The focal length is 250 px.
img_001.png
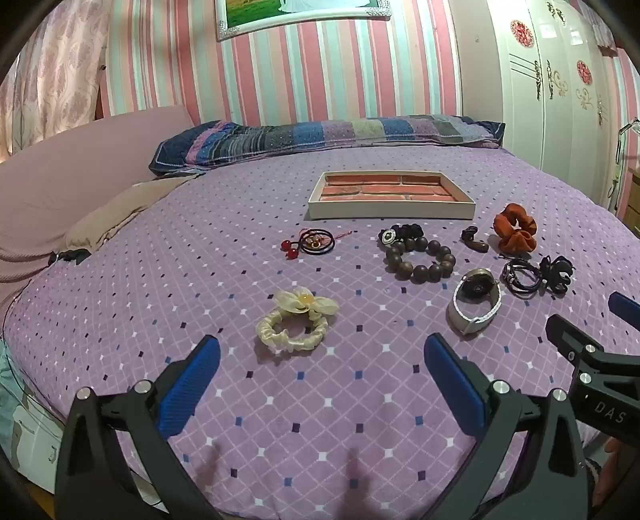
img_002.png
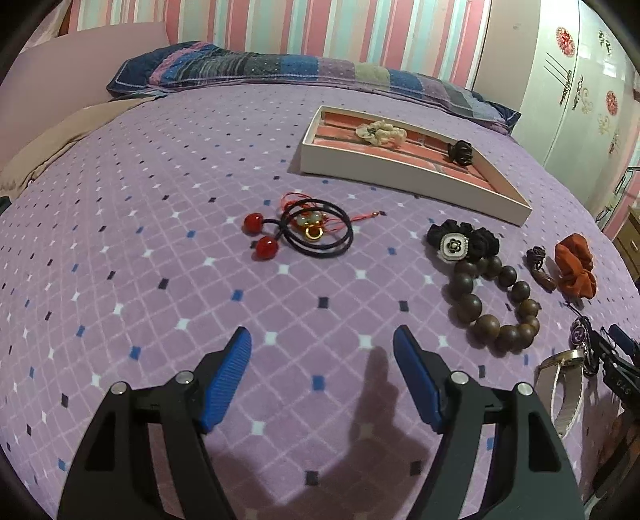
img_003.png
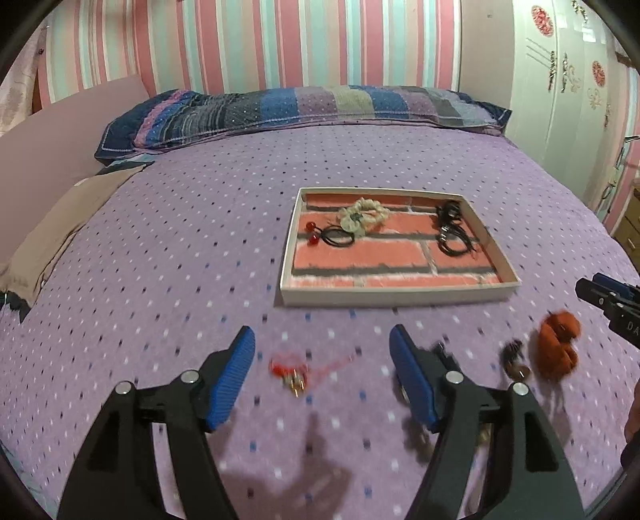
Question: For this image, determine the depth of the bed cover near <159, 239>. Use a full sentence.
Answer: The estimated depth of the bed cover near <159, 239> from the camera is 40.8 cm.

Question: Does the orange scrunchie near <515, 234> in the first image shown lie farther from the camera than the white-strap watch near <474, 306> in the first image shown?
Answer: yes

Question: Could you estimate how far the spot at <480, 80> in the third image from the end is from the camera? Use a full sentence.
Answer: The range from the camera to the spot at <480, 80> in the third image from the end is 105.9 cm.

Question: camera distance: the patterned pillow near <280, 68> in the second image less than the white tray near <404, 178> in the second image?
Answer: no

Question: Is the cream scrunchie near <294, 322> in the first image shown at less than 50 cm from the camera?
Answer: yes

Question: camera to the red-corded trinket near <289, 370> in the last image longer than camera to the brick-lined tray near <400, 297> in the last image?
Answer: no

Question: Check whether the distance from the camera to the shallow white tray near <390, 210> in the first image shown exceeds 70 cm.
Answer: no

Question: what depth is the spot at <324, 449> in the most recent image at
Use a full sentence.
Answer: From the lens, the spot at <324, 449> in the most recent image is about 17.3 cm away.

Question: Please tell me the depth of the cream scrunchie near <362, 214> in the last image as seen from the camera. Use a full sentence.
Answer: The estimated depth of the cream scrunchie near <362, 214> in the last image from the camera is 39.0 cm.

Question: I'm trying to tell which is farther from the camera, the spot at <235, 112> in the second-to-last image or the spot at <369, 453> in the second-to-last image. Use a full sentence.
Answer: Measured from the camera, the farther of the spot at <235, 112> in the second-to-last image and the spot at <369, 453> in the second-to-last image is the spot at <235, 112> in the second-to-last image.

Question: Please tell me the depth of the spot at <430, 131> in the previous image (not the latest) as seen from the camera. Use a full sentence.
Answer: The photo places the spot at <430, 131> in the previous image (not the latest) at a depth of 40.2 cm.

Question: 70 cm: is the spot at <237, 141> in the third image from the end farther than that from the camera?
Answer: yes

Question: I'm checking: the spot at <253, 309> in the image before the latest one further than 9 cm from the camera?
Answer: yes

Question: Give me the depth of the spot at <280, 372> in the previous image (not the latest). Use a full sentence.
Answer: The camera sees the spot at <280, 372> in the previous image (not the latest) at a depth of 11.4 cm.

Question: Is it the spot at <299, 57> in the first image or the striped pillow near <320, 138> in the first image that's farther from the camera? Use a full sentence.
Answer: Of the spot at <299, 57> in the first image and the striped pillow near <320, 138> in the first image, the one sitting further away is the spot at <299, 57> in the first image.

